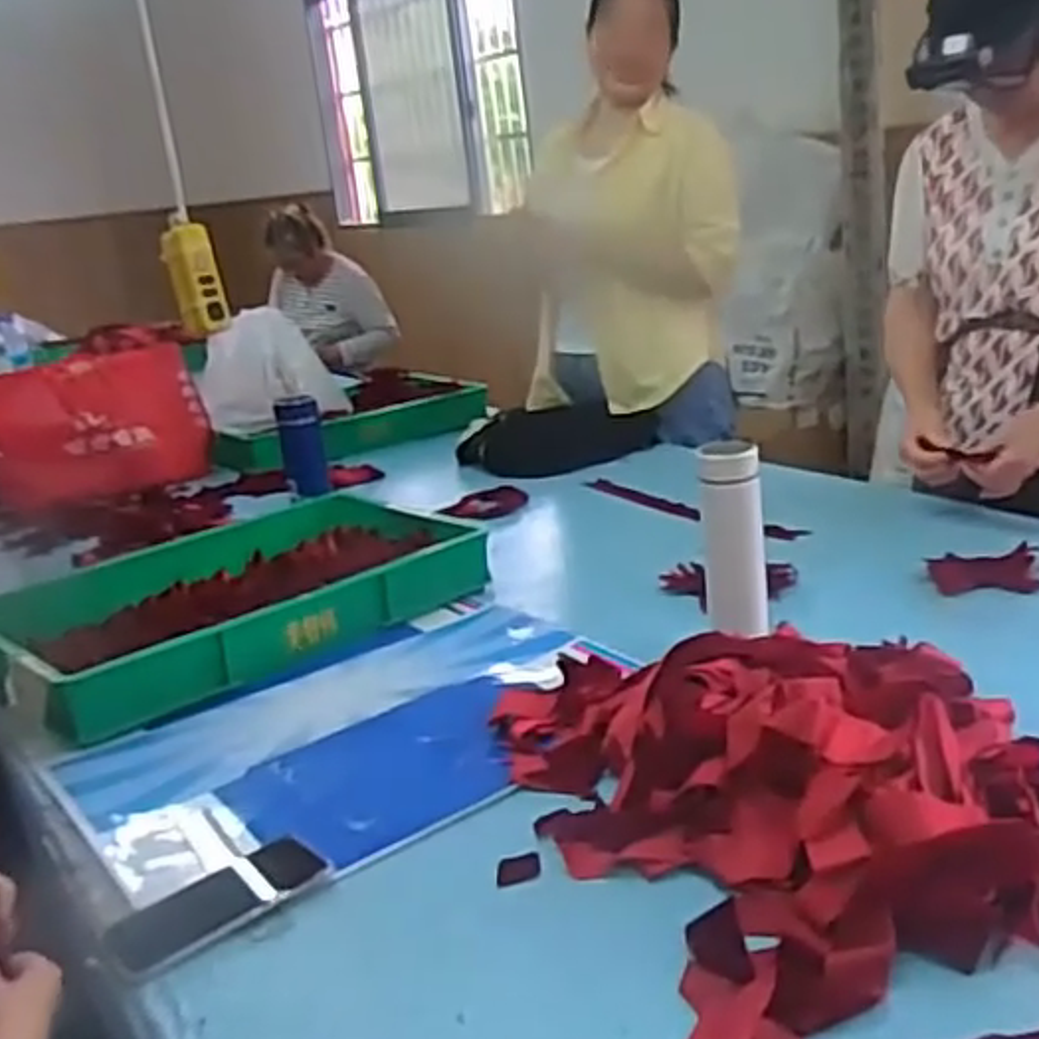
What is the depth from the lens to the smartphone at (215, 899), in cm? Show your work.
Edge pixels: (112, 958), (317, 853)
Real size across the view ≈ 17.7 cm
Size in pixels = sqrt((317 - 112)^2 + (958 - 853)^2) = 230 px
Focal length ≈ 1130 px
Depth = focal length * real size / size in pixels = 1130 * 17.7 / 230 = 87.0 cm
